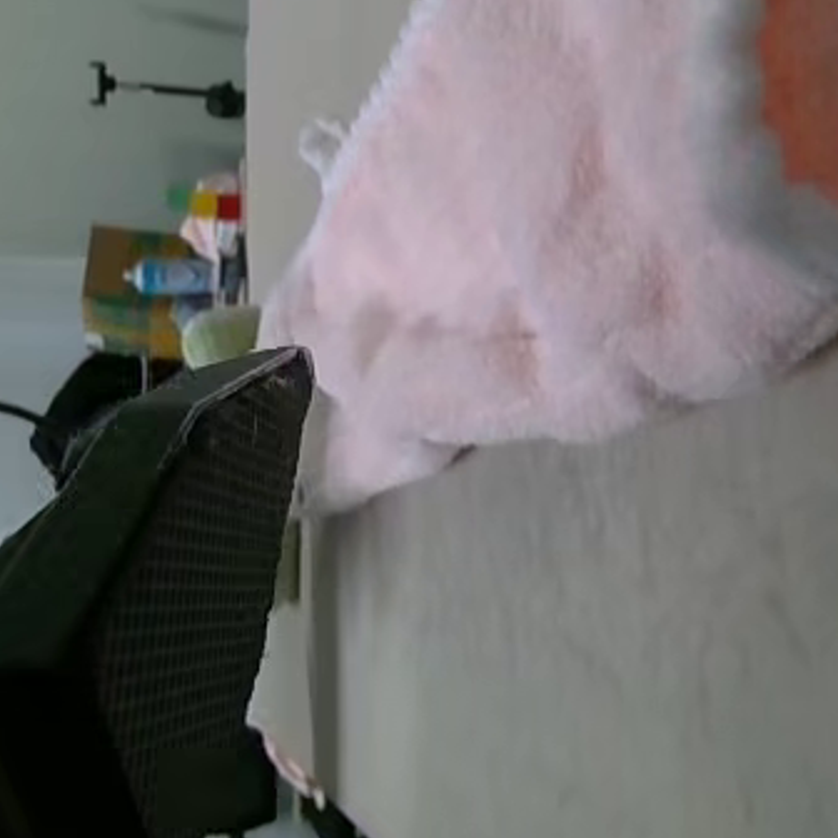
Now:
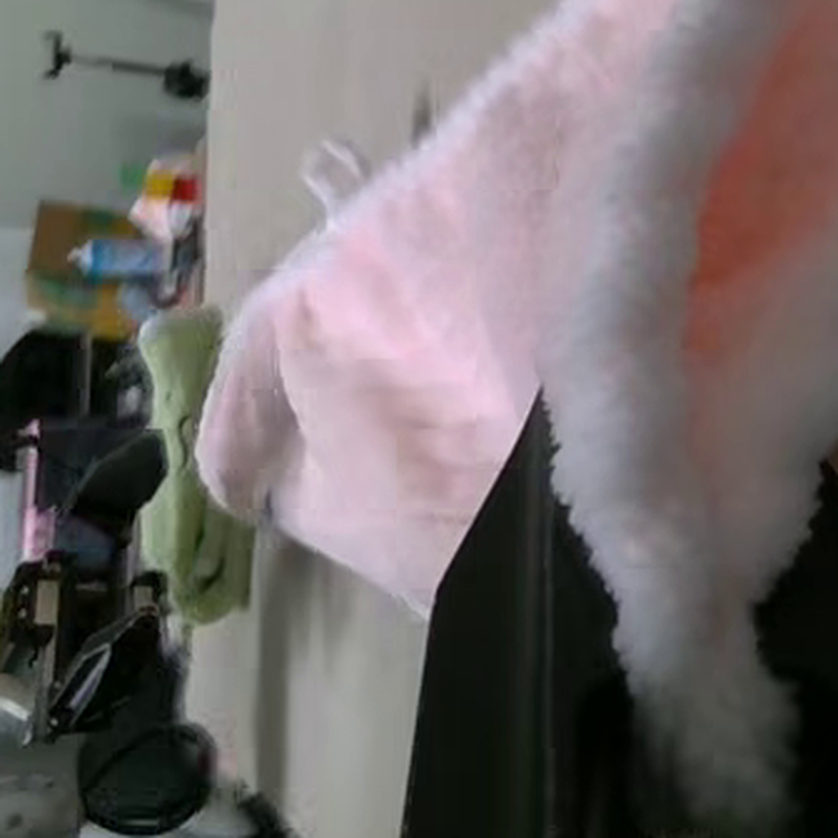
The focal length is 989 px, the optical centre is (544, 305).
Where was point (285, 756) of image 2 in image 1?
[340, 745]
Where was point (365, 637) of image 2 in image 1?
[406, 609]
